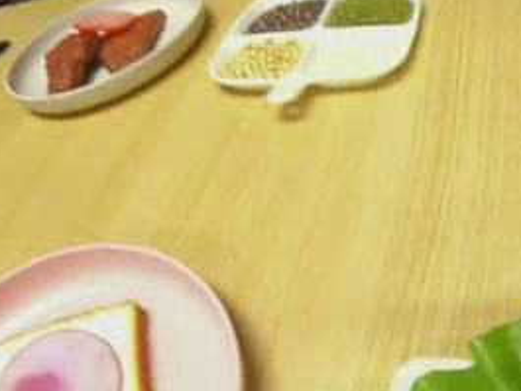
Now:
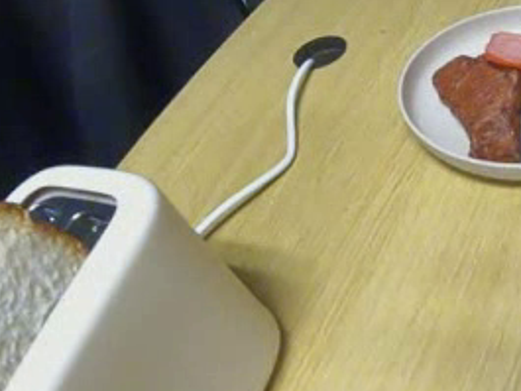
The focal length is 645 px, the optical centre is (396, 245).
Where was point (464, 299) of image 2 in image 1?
[8, 201]
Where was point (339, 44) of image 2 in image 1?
[6, 45]
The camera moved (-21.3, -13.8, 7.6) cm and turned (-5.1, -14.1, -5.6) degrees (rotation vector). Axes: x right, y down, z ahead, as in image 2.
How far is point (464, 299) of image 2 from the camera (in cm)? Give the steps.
Same point in image 1: (8, 201)
Lens distortion: too large to triangulate
Depth ≈ 39.2 cm
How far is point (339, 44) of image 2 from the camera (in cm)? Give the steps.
Same point in image 1: (6, 45)
Lens distortion: too large to triangulate
Depth ≈ 61.3 cm
